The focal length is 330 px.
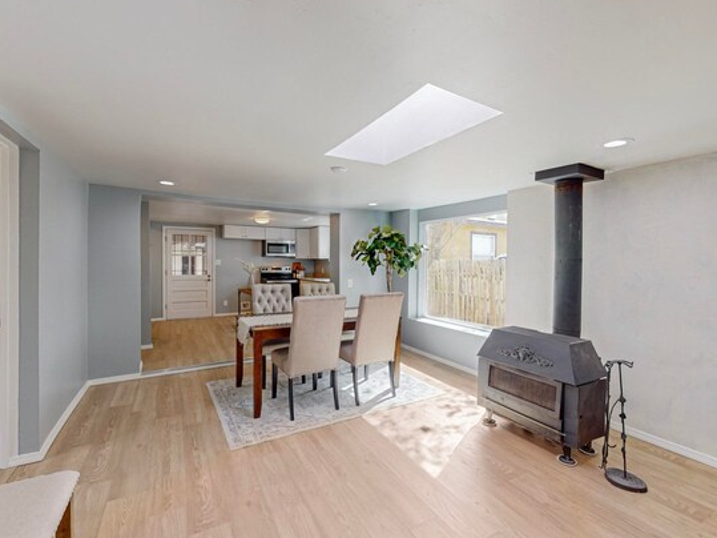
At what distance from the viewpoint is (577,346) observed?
238 cm

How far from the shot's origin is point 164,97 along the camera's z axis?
1663mm

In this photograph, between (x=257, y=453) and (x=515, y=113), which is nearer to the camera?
(x=515, y=113)

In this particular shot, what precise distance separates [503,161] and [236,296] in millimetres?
6921

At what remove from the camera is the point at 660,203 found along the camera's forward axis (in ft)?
8.24

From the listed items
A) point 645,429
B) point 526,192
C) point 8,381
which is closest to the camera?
point 8,381

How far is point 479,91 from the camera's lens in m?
1.52

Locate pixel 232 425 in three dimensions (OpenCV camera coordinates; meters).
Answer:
(-1.03, 1.29, 2.77)

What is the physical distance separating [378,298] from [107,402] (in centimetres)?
275

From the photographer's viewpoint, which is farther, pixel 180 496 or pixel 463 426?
pixel 463 426

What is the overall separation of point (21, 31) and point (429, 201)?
3.90m

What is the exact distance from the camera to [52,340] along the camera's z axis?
8.37ft

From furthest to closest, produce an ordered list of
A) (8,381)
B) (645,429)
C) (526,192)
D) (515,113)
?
(526,192) → (645,429) → (8,381) → (515,113)

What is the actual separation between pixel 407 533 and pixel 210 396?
242cm

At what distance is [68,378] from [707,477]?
16.1ft

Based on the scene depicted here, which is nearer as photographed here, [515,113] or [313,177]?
[515,113]

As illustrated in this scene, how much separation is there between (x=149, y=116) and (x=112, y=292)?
104 inches

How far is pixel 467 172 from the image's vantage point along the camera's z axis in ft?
9.78

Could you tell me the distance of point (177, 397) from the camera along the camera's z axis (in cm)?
336

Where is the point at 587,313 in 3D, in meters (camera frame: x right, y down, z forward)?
(2.09, 0.41, 2.97)

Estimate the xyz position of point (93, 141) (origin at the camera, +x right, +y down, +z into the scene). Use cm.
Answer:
(-181, -87, 233)

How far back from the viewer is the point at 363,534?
1.69 metres

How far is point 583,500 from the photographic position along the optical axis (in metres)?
1.92
